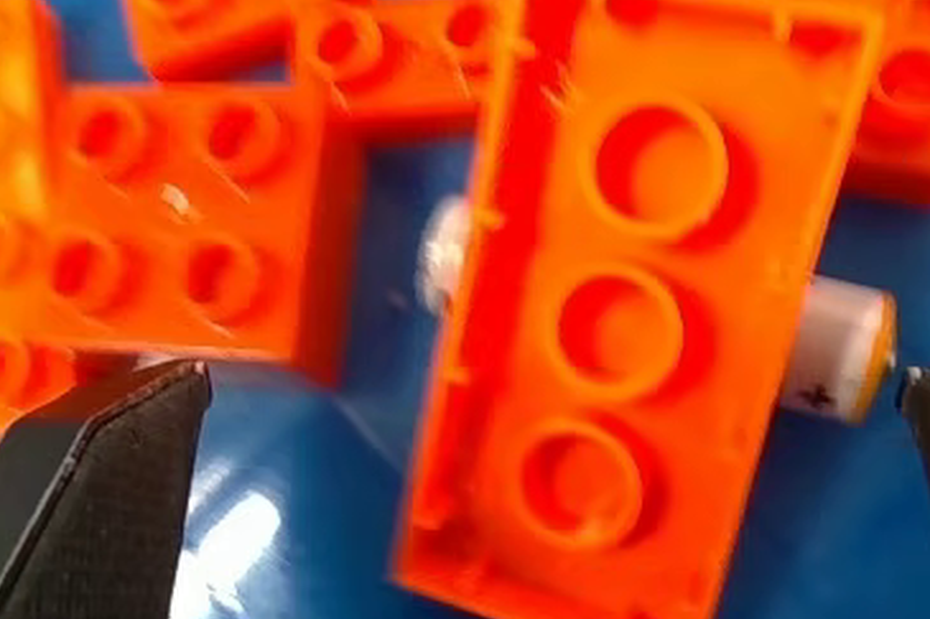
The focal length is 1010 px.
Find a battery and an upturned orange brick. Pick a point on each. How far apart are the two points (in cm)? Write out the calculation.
Battery: pixel (849, 355), depth ≈ 10.3 cm
Upturned orange brick: pixel (630, 375), depth ≈ 9.7 cm
Difference across the image ≈ 2.4 cm
Depth difference = 10.3 - 9.7 = 0.6 cm
Total distance = √(difference across the image² + depth difference²) = √(2.4² + 0.6²) = 2.5 cm
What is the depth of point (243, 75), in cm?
13.8
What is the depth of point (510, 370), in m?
0.102
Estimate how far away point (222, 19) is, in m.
0.132
